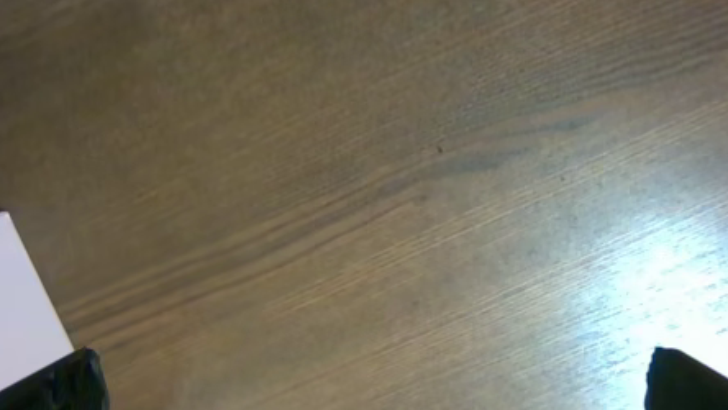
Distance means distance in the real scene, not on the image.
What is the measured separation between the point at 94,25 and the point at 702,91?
334mm

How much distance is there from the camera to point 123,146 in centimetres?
29.3

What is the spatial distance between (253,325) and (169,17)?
17.8 cm

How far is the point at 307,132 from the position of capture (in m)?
0.292

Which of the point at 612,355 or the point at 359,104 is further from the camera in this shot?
the point at 612,355

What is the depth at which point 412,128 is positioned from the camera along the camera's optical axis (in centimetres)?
29.2

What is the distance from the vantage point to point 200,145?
0.293m

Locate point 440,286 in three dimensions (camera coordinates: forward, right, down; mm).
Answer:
(308, 44, 46)

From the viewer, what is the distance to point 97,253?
30.4 centimetres

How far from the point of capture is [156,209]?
299 millimetres

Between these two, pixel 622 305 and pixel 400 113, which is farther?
pixel 622 305

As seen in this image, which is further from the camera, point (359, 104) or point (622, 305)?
point (622, 305)

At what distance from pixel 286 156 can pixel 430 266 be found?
0.337ft

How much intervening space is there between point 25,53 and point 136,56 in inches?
2.40

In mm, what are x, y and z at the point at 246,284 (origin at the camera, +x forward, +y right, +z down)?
(307, -67, 45)

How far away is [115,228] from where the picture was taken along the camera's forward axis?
301mm

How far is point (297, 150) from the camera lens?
0.294 meters

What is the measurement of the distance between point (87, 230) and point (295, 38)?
0.525ft

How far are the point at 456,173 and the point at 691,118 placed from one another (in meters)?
0.133

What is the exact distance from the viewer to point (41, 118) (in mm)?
290

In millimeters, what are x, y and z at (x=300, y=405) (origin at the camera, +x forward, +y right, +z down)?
(321, -38, 120)
